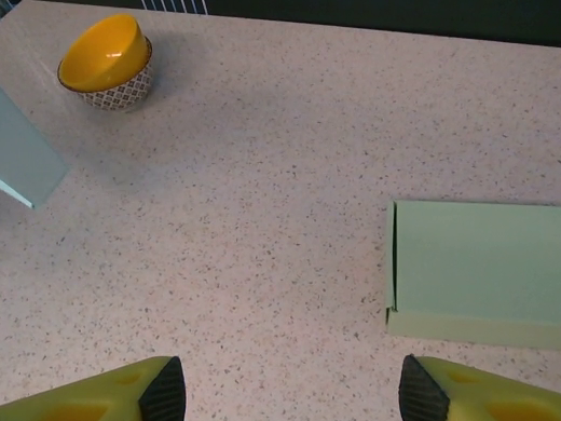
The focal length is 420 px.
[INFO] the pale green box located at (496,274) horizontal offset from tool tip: 0.158 meters right
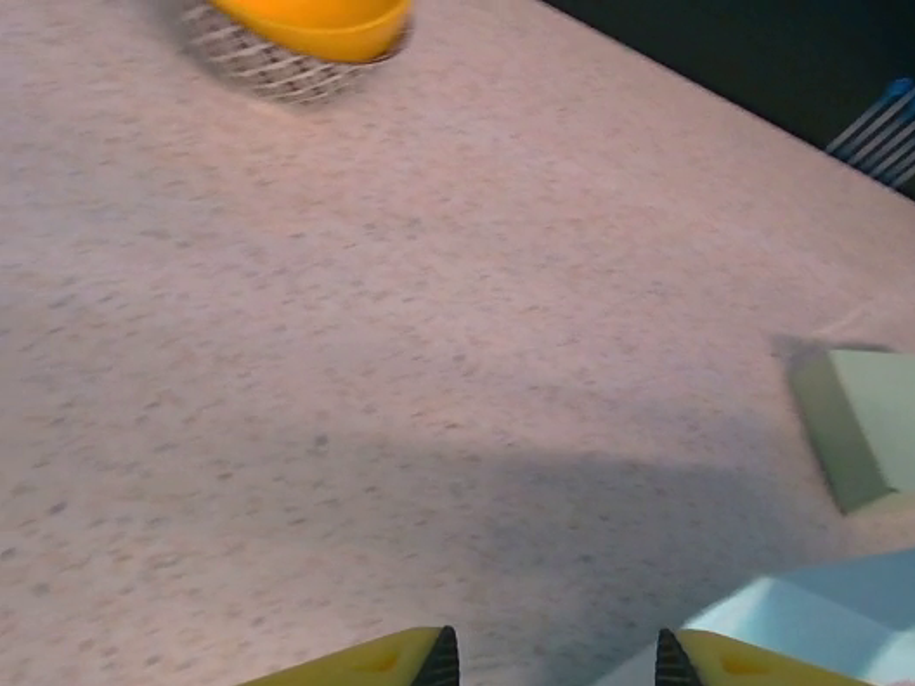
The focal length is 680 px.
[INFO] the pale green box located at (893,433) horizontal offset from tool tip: 0.223 meters right
